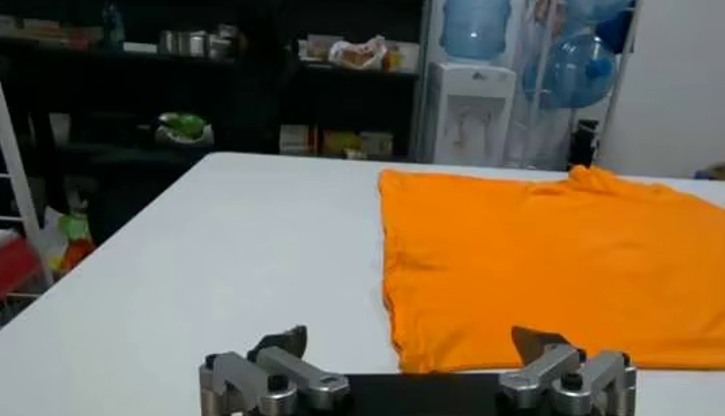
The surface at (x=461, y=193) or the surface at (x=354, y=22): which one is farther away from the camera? That's the surface at (x=354, y=22).
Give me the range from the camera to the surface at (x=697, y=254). Maybe 48.1 centimeters.
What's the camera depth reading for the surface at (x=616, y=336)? The depth is 34.0 centimeters.
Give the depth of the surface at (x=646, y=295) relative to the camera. Roughly 40.0 centimeters.
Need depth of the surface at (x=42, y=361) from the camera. Around 30.0 centimeters.
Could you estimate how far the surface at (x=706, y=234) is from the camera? About 53.2 centimeters from the camera.
